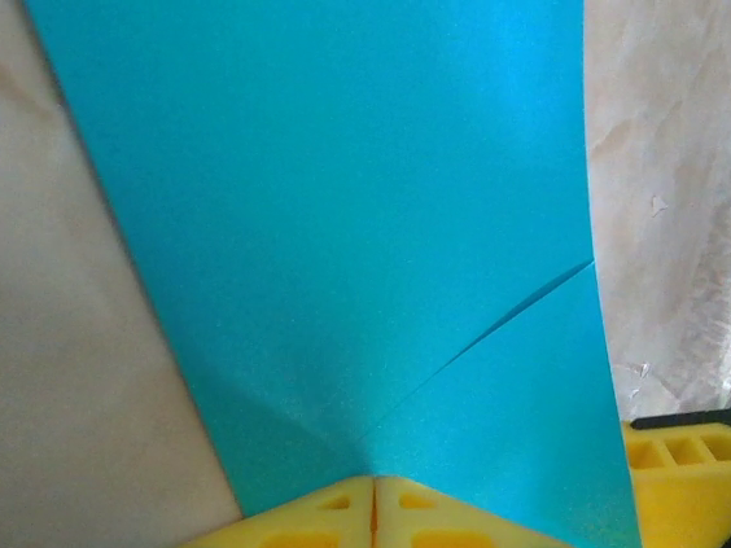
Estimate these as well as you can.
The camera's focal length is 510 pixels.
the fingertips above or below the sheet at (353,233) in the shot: below
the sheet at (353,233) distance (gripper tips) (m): 0.050
